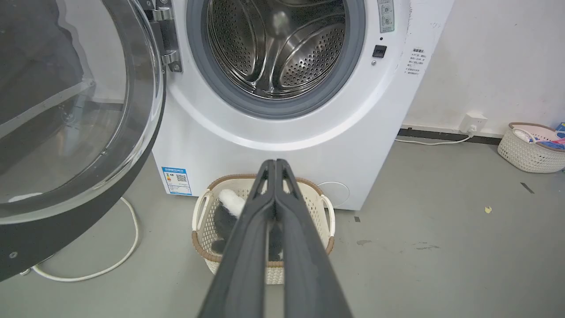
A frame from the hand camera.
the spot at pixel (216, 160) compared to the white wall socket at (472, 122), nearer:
The spot at pixel (216, 160)
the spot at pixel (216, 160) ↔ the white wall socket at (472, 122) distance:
121.4cm
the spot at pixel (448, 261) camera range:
58.9cm
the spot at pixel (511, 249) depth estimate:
62.6cm
